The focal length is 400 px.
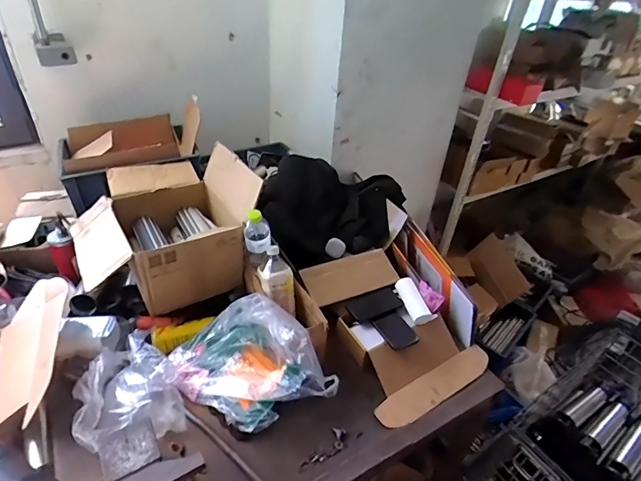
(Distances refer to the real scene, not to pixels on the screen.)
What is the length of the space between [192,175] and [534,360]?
5.778 ft

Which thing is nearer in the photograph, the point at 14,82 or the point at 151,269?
the point at 151,269

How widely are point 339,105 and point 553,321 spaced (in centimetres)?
174.3

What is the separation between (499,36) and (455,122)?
0.428 meters

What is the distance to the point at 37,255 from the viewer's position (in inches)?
44.26

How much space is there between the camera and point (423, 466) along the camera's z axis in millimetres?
1321

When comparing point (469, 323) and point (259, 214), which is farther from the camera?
point (469, 323)

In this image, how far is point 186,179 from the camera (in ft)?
3.953

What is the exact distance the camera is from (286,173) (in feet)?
4.160

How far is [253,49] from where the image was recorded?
170.2 cm

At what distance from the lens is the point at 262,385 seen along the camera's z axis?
888 mm

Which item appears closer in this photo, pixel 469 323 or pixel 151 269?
pixel 151 269

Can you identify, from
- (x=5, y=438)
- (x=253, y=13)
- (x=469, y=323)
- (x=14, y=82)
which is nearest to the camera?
(x=5, y=438)

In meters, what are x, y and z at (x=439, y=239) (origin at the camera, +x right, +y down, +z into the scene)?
(0.737, -0.008, 2.488)

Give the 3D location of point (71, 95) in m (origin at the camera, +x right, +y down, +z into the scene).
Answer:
(-0.861, -0.504, 1.392)

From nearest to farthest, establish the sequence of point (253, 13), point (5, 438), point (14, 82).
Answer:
point (5, 438) → point (14, 82) → point (253, 13)

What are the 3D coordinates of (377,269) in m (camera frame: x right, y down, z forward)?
(0.170, 0.087, 1.193)

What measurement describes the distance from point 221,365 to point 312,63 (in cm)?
108.2

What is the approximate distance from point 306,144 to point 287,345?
1042mm

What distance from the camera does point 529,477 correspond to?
101.0cm

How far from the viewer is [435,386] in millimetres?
989

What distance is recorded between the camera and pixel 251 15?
1.610 metres

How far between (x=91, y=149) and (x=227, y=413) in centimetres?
90.7
